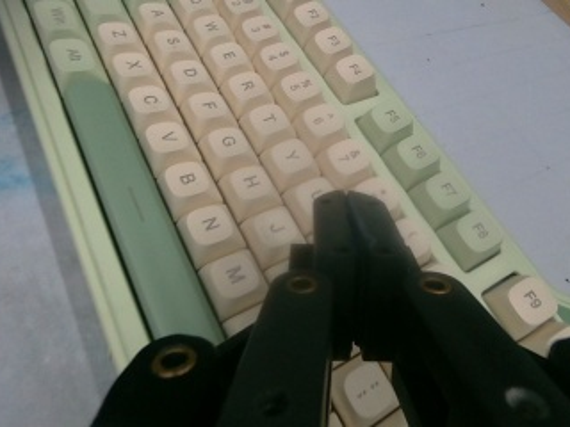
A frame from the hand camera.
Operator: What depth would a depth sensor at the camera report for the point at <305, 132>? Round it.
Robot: Approximately 15 cm
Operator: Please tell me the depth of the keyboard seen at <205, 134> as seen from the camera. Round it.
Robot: Approximately 15 cm
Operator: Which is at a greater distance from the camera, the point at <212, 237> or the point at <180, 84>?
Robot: The point at <180, 84>
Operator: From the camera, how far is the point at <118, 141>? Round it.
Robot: Approximately 14 cm
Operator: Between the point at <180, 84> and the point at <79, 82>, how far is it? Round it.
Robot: Approximately 4 cm
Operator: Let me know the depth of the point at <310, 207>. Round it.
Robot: Approximately 14 cm
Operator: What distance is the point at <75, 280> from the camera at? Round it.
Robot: Approximately 14 cm
